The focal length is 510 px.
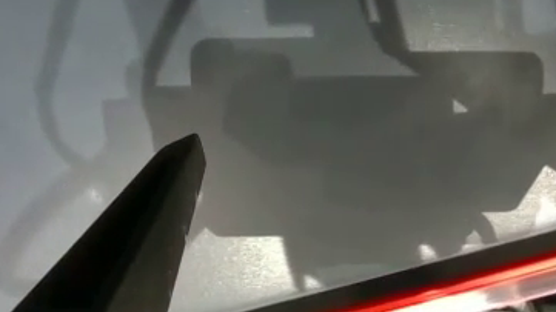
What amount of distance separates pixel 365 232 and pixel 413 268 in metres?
0.020

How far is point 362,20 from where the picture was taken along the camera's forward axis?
5.25 inches

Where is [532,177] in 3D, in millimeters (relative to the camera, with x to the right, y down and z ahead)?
(74, 6, 137)

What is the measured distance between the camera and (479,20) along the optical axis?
5.10 inches

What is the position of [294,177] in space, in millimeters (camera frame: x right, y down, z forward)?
(5, 6, 145)

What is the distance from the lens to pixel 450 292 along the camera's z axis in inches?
5.79

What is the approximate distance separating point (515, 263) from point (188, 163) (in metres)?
0.100

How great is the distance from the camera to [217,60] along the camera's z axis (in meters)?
0.140

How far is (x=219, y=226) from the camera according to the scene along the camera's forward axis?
15.1cm

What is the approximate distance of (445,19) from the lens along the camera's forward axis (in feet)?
0.429

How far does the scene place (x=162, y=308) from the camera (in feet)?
0.355

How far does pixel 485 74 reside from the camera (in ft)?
0.434

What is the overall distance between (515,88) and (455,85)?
1.7cm

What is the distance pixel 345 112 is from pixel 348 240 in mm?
38

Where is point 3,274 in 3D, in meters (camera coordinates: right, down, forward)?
(-0.079, 0.035, 0.162)

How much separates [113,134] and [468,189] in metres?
0.101

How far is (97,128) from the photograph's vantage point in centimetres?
14.8
